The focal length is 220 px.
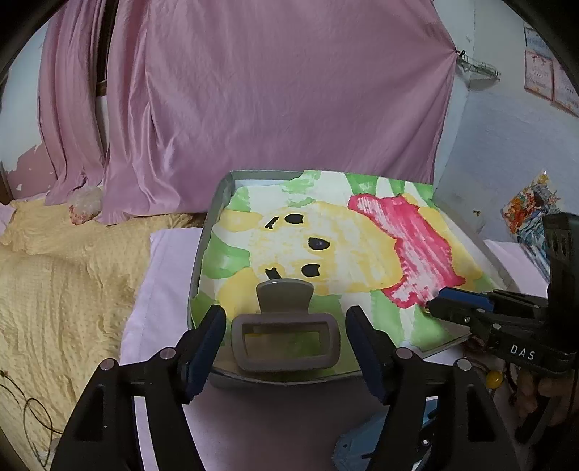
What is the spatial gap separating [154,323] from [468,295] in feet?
0.86

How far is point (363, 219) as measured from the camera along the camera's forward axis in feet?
0.90

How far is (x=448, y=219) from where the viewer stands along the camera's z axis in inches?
11.63

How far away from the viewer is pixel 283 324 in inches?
4.78

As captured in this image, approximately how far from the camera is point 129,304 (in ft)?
1.29

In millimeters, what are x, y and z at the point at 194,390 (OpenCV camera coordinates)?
(-33, 49, 63)

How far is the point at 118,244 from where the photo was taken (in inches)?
21.01

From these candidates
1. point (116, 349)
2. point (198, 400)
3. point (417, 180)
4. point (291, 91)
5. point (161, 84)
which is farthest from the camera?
point (417, 180)

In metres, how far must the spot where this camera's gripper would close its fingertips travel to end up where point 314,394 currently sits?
0.06

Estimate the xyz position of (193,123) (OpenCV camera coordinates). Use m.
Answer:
(-0.334, -0.464, 0.649)

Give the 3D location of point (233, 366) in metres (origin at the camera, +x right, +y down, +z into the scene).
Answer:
(-0.027, 0.057, 0.100)

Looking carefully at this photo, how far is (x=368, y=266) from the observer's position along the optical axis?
0.693ft

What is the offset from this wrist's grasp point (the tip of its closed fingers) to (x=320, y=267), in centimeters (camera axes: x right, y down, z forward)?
(3.1, -2.2, 7.1)

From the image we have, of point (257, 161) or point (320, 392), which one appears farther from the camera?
point (257, 161)

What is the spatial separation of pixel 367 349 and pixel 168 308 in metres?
0.14

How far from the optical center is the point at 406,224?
283mm

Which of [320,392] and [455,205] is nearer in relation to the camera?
[320,392]

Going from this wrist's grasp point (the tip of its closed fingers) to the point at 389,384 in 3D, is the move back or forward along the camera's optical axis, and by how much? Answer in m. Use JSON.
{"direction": "back", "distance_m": 0.070}

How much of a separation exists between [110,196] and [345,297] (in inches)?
34.65

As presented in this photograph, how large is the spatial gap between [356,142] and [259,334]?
95.2 cm

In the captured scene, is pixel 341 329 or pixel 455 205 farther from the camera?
pixel 455 205

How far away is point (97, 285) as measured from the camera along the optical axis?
43.5 centimetres

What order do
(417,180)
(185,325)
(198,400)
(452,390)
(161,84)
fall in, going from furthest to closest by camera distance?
1. (417,180)
2. (161,84)
3. (185,325)
4. (198,400)
5. (452,390)

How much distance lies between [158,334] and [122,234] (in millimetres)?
602

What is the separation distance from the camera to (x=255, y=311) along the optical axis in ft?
0.51

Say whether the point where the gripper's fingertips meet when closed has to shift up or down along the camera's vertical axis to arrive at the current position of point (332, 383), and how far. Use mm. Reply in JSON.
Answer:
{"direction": "down", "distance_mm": 52}

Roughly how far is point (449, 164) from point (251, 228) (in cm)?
144.4
